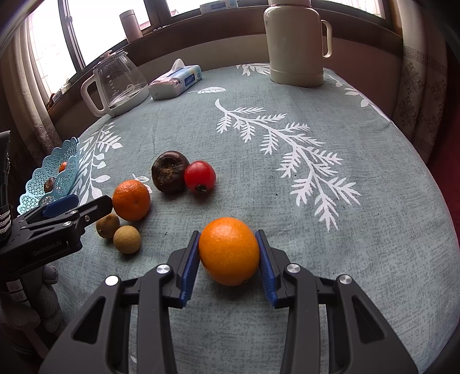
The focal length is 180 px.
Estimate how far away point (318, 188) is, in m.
0.140
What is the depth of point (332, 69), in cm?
46.3
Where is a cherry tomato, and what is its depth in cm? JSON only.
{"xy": [200, 174], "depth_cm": 15.2}
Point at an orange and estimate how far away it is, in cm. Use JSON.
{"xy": [227, 244], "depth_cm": 9.3}
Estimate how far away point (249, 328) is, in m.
0.084
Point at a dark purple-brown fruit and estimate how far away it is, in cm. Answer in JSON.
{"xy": [168, 169], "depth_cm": 16.5}
